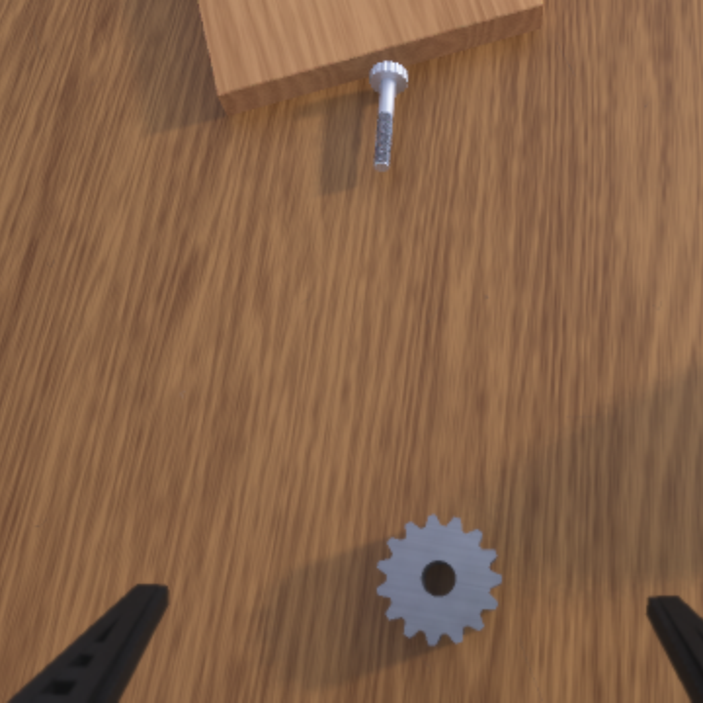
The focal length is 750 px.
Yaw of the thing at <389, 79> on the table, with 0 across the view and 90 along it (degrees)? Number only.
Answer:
85
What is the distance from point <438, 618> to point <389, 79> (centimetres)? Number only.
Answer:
18.9
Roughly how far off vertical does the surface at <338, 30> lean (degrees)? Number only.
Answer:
90
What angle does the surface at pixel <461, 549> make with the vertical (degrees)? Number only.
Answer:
90
